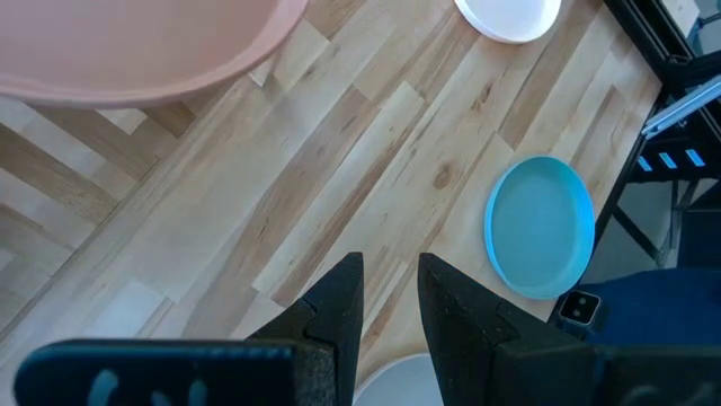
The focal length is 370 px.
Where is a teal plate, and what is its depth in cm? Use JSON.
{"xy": [539, 227], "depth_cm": 49.6}
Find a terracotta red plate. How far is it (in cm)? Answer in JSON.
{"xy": [96, 54], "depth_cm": 13.9}
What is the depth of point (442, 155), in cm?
44.1
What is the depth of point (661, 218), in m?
2.069
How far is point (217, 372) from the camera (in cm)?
3.5
